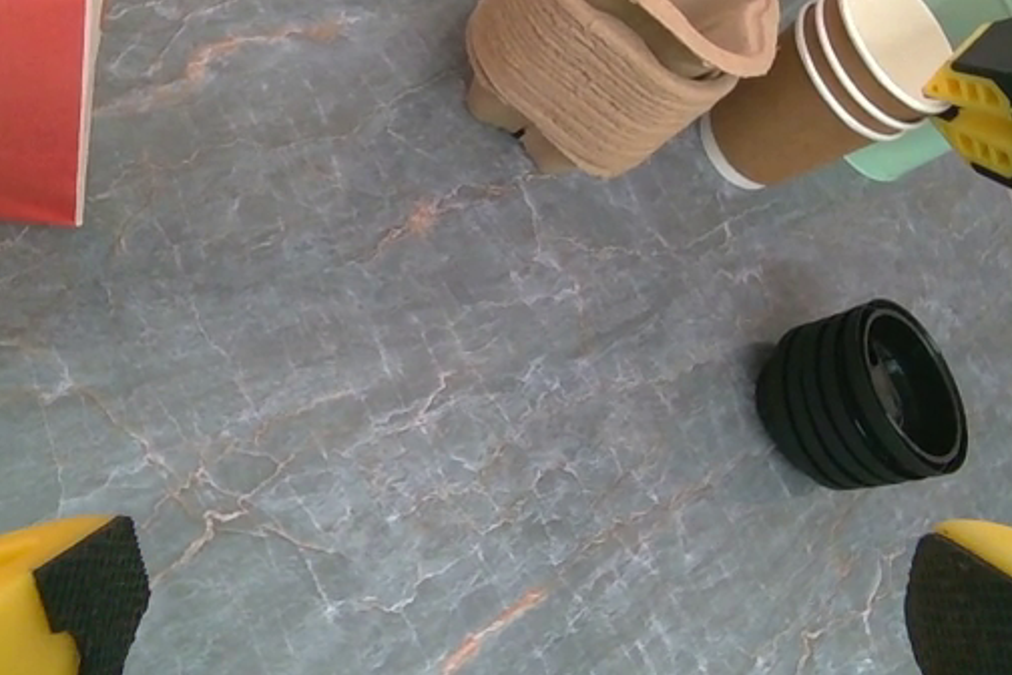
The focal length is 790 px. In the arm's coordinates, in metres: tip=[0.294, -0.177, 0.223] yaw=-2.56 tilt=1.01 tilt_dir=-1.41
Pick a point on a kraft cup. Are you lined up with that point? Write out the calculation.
Kraft cup: at (782, 125)
Spot straight below the gripper: (184, 601)
Offset right in the image ≈ 0.250 m
Offset up in the image ≈ 0.232 m
Image right, in the arm's axes = (cos(yaw), sin(yaw)) = (cos(-2.56), sin(-2.56)) = (-0.836, -0.549)
Image up, in the arm's axes = (-sin(yaw), cos(yaw)) = (0.549, -0.836)
Move = offset right × image right + offset up × image up = 0.250 × (-0.836, -0.549) + 0.232 × (0.549, -0.836) = (-0.082, -0.331) m
New position = tip + move = (0.294, -0.177) + (-0.082, -0.331) = (0.212, -0.508) m
Distance to move = √((-0.082)² + (-0.331)²) = 0.341 m
Lined up (within 0.02 m)? 0.341 ≥ 0.02, so no
